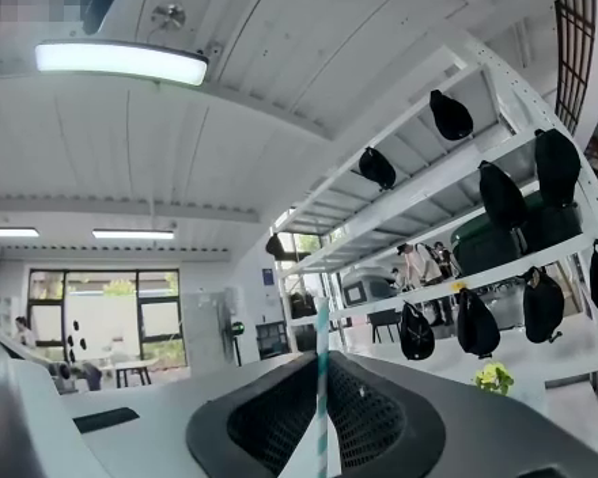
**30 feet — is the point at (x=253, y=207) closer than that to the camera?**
Yes.

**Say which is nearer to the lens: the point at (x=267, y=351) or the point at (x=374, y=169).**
point at (x=374, y=169)

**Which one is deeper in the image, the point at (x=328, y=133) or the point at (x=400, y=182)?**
point at (x=328, y=133)

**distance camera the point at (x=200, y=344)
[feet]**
11.6

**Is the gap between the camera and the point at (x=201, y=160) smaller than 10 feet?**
Yes.

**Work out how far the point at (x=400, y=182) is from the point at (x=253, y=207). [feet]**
7.8

